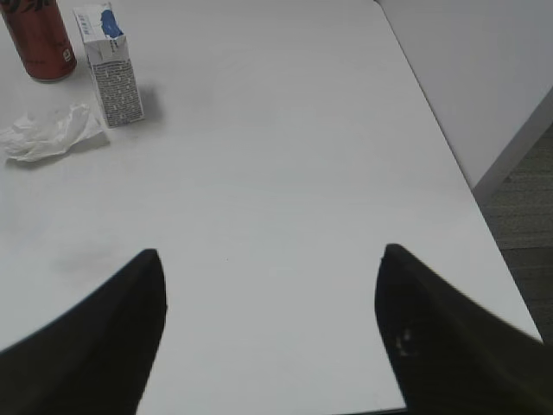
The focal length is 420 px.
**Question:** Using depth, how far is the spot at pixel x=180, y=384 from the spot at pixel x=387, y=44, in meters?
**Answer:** 0.513 meters

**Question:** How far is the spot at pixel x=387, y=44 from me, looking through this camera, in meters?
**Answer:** 0.609 meters

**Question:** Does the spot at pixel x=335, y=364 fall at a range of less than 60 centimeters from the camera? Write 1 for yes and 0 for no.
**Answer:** 1

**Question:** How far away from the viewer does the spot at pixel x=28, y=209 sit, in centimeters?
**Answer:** 39.5 centimeters

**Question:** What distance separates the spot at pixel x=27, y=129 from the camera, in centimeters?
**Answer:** 41.3 centimeters

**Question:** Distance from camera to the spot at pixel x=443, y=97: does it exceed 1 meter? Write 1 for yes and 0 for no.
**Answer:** 0

